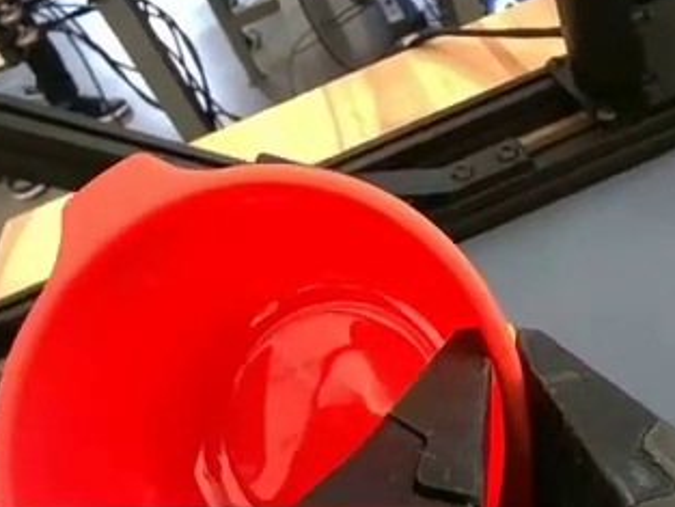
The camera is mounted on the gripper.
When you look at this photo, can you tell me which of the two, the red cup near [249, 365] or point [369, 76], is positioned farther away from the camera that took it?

Point [369, 76]

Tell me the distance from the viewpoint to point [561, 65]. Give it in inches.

Approx. 12.2in

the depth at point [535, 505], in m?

Approx. 0.086m

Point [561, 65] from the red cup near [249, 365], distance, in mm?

Approx. 239mm

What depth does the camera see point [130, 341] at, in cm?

Approx. 12.1cm

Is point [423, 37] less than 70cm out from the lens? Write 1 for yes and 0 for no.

1

